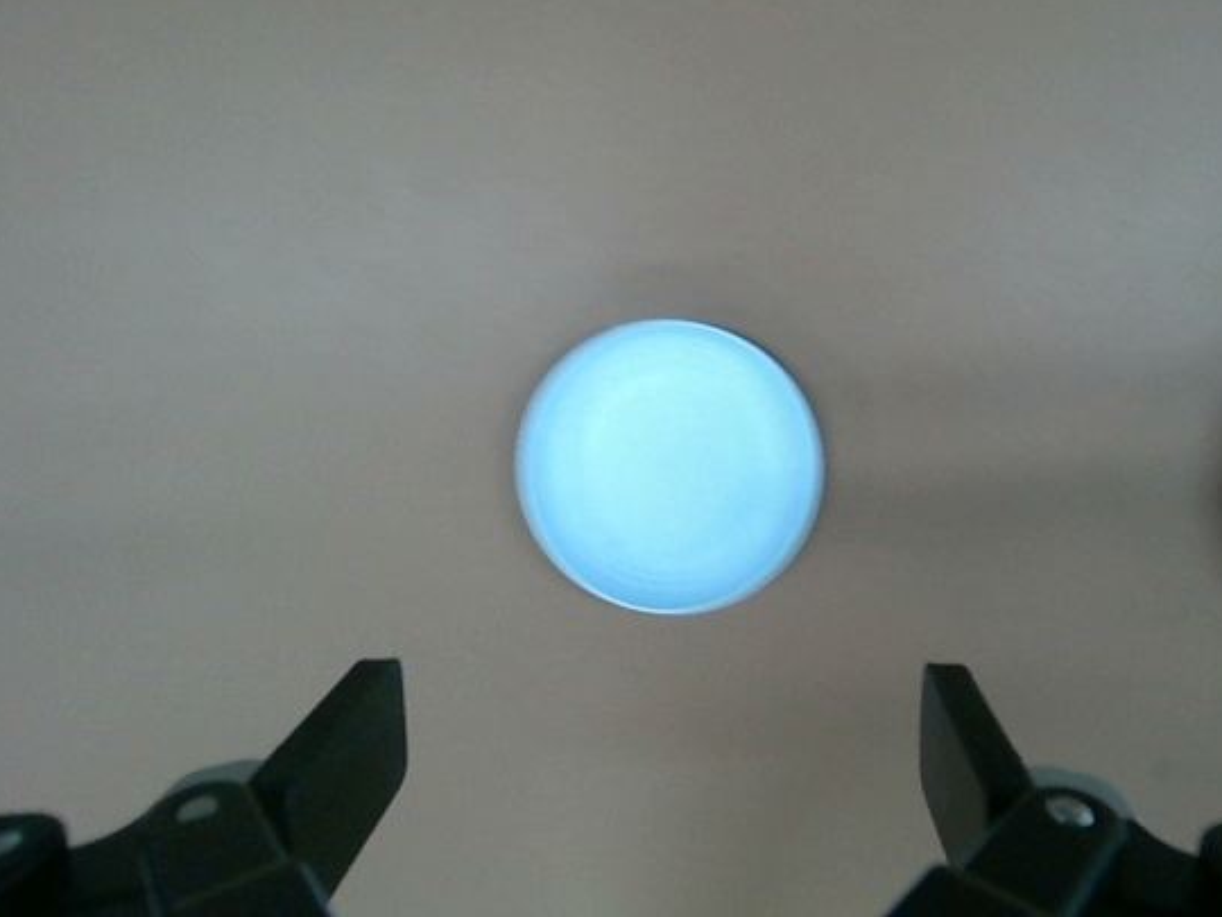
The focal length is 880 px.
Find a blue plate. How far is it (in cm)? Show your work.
Position in the image: (668, 469)
Edges: (517, 466), (822, 466)
Size in the image = 822 - 517 = 305 px
Real size: about 20.5 cm
Distance = focal length * real size / size in the image = 880 * 20.5 / 305 = 59.1 cm
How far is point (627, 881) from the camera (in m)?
0.633
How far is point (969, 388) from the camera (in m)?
0.614
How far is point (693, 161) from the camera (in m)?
0.594
